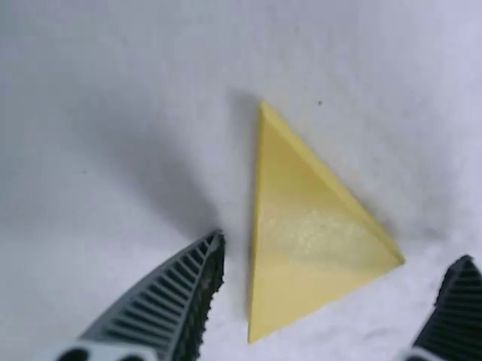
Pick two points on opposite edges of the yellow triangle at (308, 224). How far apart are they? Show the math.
Actual size ≈ 4.3 cm
Endpoints: (252, 222), (384, 228)
Size in the image = √((384 - 252)² + (228 - 222)²) = 132 px
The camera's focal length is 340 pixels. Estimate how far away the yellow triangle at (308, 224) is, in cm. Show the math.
Depth = focal length × actual size / size in the image = 340 × 4.3 / 132 = 11.1 cm
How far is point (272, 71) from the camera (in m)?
0.09
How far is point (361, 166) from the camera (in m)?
0.10
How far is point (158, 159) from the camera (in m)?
0.10
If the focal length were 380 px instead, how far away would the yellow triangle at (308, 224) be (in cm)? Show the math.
Depth = focal length × actual size / size in the image = 380 × 4.3 / 132 = 12.4 cm
